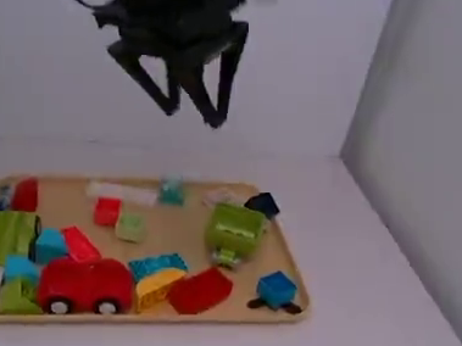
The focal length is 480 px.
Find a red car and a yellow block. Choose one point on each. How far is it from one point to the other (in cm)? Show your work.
Red car: pixel (100, 285), depth ~ 48.6 cm
Yellow block: pixel (154, 288), depth ~ 49.2 cm
Difference across the image ~ 5.4 cm
Depth difference = 49.2 - 48.6 = 0.6 cm
Distance = sqrt(difference across the image**2 + depth difference**2) = sqrt(5.4**2 + 0.6**2) = 5.4 cm
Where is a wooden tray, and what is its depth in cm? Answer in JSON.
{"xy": [176, 227], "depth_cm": 62.7}
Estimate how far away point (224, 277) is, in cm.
52.8
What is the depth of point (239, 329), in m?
0.503
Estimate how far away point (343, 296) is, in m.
0.564
